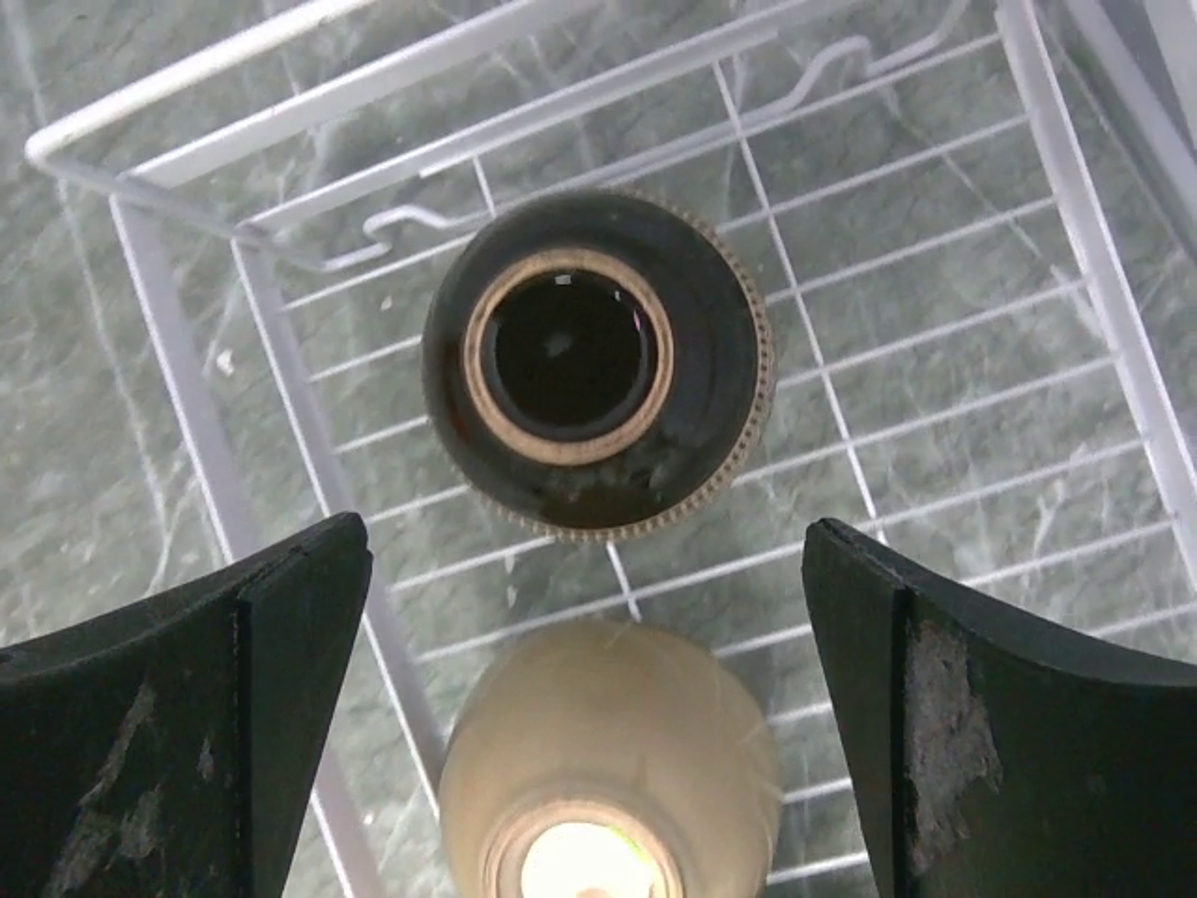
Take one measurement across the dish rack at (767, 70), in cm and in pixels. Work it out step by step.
Actual size ≈ 26.5 cm
Edges: (194, 460), (1095, 190)
Apparent size = sqrt((1095 - 194)^2 + (460 - 190)^2) = 941 px
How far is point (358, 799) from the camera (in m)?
0.31
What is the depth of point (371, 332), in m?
0.30
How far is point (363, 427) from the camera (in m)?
0.30
